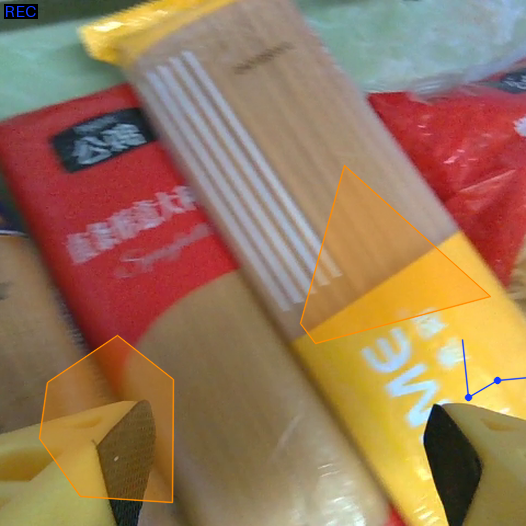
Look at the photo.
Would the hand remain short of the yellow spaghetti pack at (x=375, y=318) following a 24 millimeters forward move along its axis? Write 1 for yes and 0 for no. 1
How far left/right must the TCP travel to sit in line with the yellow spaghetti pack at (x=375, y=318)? 29 millimeters to the right
